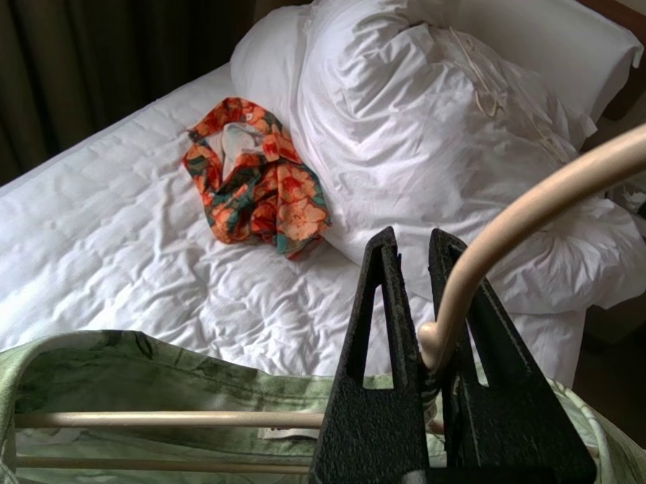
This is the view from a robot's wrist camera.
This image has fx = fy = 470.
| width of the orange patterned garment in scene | 229 millimetres |
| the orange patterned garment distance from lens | 921 millimetres |
